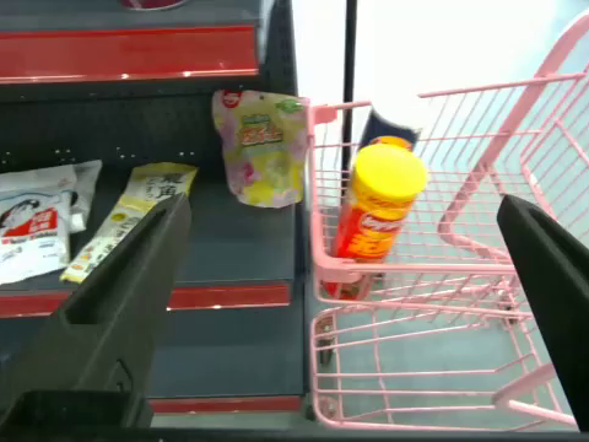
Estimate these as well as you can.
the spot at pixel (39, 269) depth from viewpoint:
27 in.
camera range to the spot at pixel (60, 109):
30 in.
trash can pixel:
Trash can not found.
